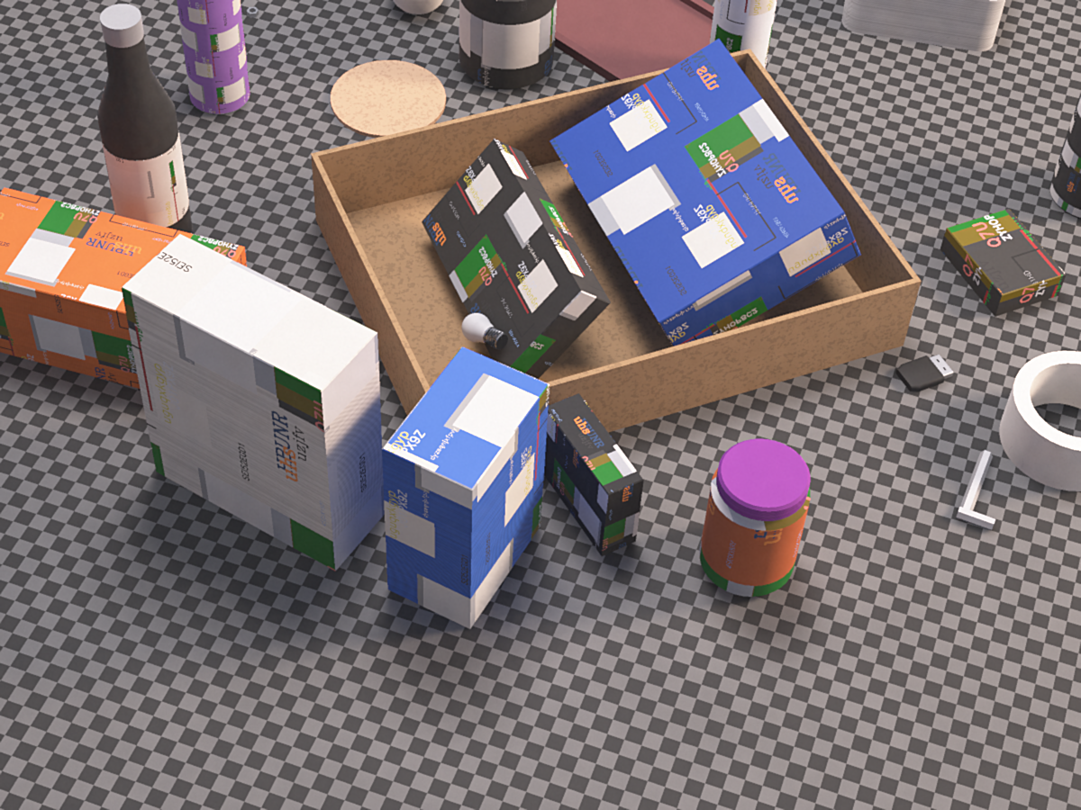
Find the distance between the spot at pixel (568, 138) and the camera. In m, please.
1.57

Tell me how far into the scene the spot at pixel (853, 701) sits, measured from the camera. In m, please.
1.30

What's the spatial distance between the spot at pixel (3, 607) and the box at (514, 259)? In m, please.
0.46

From the camera's point of view, is the spot at pixel (85, 71) or the spot at pixel (3, 607) farther away?
spot at pixel (85, 71)

I need the actual distance from the spot at pixel (645, 51) to the bottle at (140, 130), not the on-screen one. In m, please.
0.52

From the camera, how far is the bottle at (140, 130)? In m, please.
1.43

i need the depth for the box at (514, 259)
In m, please.
1.46

Which is closest to the camera between the spot at pixel (645, 51) and the spot at pixel (408, 379)?
spot at pixel (408, 379)

